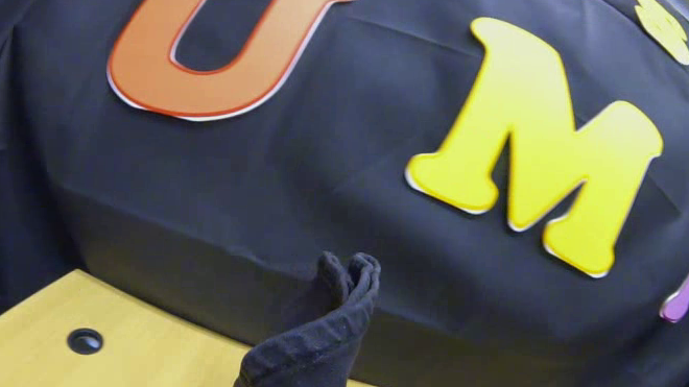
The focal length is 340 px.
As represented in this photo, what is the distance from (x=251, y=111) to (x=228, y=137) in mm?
42

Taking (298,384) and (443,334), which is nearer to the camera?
(298,384)

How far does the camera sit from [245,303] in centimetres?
39.3

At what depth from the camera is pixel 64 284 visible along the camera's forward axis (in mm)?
438

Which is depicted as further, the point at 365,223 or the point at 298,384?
the point at 365,223

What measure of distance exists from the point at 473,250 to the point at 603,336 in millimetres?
361

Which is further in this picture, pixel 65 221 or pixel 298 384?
pixel 65 221

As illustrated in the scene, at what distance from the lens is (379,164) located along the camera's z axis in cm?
35.9

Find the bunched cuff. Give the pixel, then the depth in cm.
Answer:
[310,363], 10.0 cm

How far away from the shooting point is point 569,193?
1.165ft

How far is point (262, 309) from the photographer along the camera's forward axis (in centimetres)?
39.4

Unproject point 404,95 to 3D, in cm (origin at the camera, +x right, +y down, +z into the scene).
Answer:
(6.4, -12.4, 34.8)

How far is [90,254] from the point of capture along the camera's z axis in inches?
15.77

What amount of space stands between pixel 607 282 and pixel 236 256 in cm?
53.4

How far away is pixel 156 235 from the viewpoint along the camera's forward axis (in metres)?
0.377

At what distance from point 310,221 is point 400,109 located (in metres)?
0.173

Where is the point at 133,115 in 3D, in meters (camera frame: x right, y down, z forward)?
(-0.259, -0.130, 0.355)

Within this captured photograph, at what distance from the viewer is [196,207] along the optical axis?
14.70 inches
